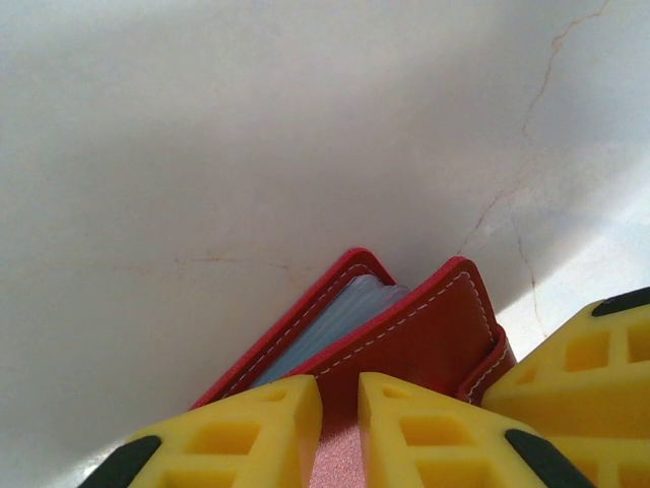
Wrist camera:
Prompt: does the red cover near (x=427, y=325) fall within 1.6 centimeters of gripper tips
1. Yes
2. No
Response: 2.

